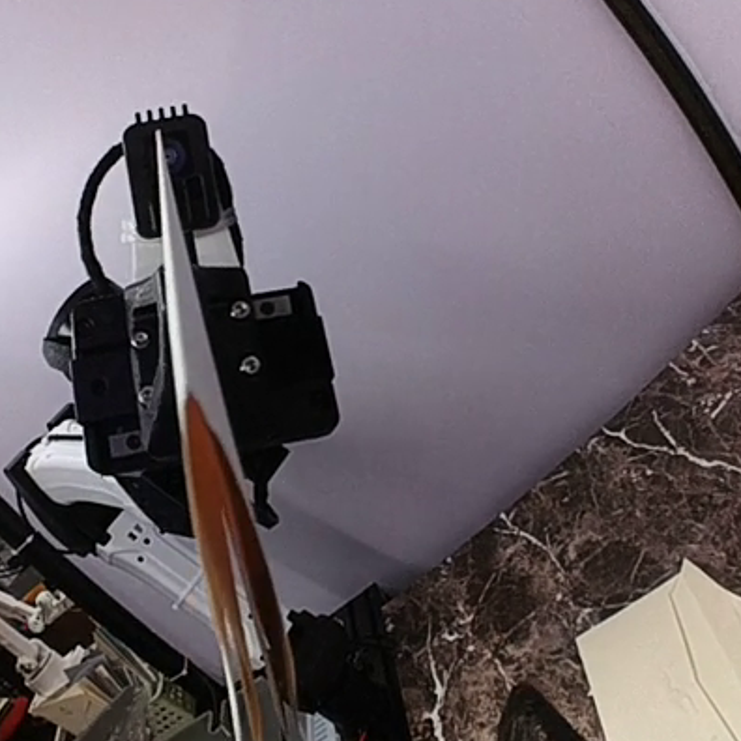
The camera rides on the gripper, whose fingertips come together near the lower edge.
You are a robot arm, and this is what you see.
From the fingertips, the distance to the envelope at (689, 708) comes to 424 mm.
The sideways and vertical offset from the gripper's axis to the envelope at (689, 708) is 263 mm right and 280 mm down.
